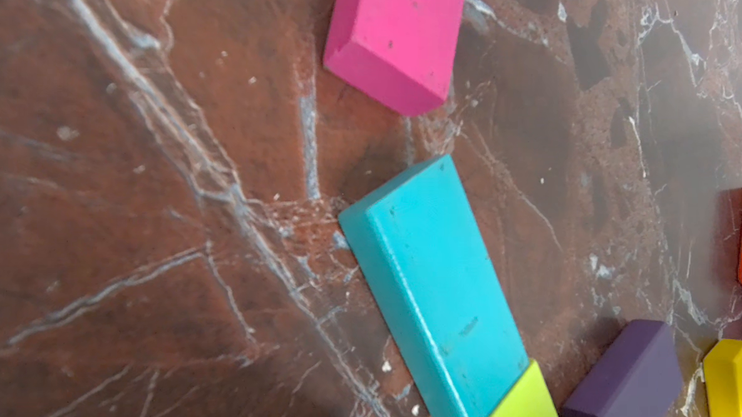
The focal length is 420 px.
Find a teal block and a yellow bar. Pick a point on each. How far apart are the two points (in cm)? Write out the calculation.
Teal block: pixel (414, 236), depth ≈ 9.7 cm
Yellow bar: pixel (731, 374), depth ≈ 21.5 cm
Gap in the image plane ≈ 18.8 cm
Depth gap = 21.5 - 9.7 = 11.8 cm
Distance = √(gap in the image plane² + depth gap²) = √(18.8² + 11.8²) = 22.2 cm
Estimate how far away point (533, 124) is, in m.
0.15
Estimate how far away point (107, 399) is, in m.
0.08
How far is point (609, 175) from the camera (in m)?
0.17
